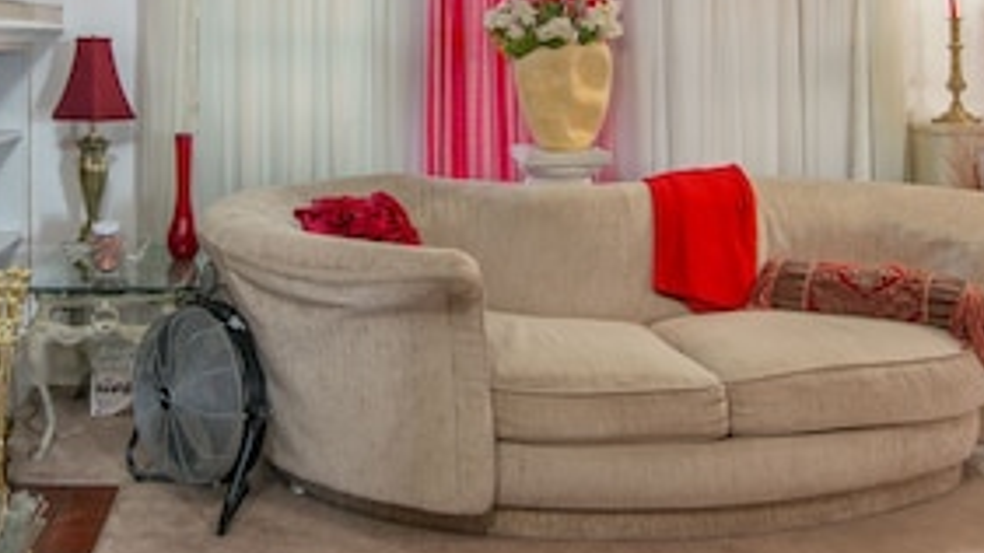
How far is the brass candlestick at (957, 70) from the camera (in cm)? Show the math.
Edges: (960, 18), (947, 123)
Real span: about 36.6 cm
Span in pixels = sqrt((960 - 947)^2 + (123 - 18)^2) = 106 px
Focal length: about 1210 px
Distance = focal length * real span / span in pixels = 1210 * 36.6 / 106 = 417.8 cm
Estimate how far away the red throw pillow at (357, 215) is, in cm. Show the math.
Edges: (293, 215), (417, 227)
Real span: about 34.4 cm
Span in pixels = sqrt((417 - 293)^2 + (227 - 215)^2) = 125 px
Distance = focal length * real span / span in pixels = 1210 * 34.4 / 125 = 333.0 cm
